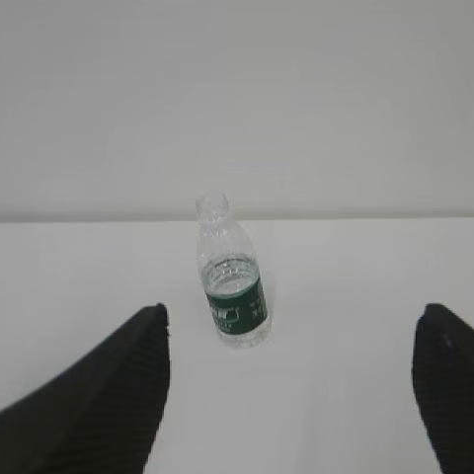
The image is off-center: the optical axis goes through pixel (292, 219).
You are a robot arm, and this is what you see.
how far is the dark green label from the camera along each axis (x right, y down, z forward)? give three numbers in meters.
(-0.052, 0.096, 0.492)
Give me the signed offset of the bottle from the camera along each of the axes x right, y down, z forward, in meters.
(-0.063, 0.044, 0.468)
